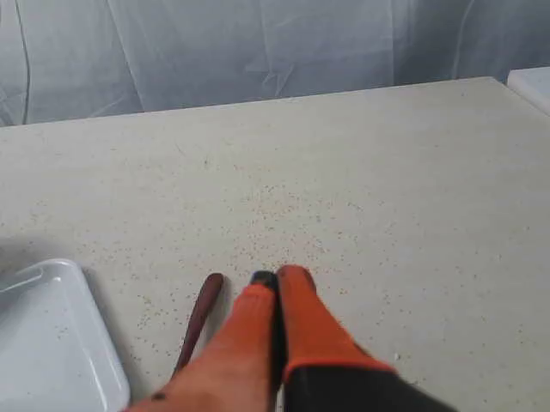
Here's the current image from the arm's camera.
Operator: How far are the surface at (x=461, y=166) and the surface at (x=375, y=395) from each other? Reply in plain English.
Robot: Approximately 45.4 centimetres.
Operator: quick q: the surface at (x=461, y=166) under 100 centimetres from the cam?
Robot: yes
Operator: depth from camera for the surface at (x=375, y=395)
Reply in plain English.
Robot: Close to 6.2 centimetres.
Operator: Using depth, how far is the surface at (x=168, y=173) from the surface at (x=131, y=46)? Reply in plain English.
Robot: Roughly 32.2 centimetres in a straight line.
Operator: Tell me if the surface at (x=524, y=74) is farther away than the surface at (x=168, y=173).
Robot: yes
